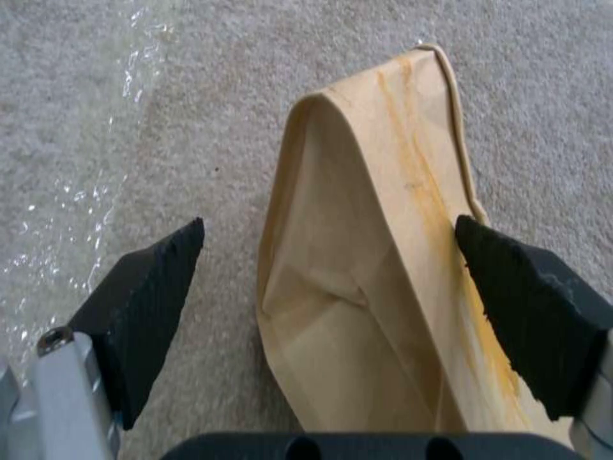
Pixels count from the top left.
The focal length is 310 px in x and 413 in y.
Determine whether the spot at pixel (330, 311) or the spot at pixel (473, 43) is closer to the camera.

the spot at pixel (330, 311)

Determine whether the spot at pixel (594, 32) or the spot at pixel (162, 132) is closer to the camera.

the spot at pixel (162, 132)

Determine whether the spot at pixel (29, 50) or the spot at pixel (394, 32) is closer to the camera.

the spot at pixel (29, 50)

How far from the spot at pixel (162, 132) is the spot at pixel (29, 50)? Roughly is fine.

~88 mm

Tell me the distance from the viewpoint to the spot at pixel (546, 299). Roughly is fine.

~81 mm

Quick check: how far is the spot at pixel (546, 299) from the spot at pixel (394, 32)? Roughly is fine.

~206 mm

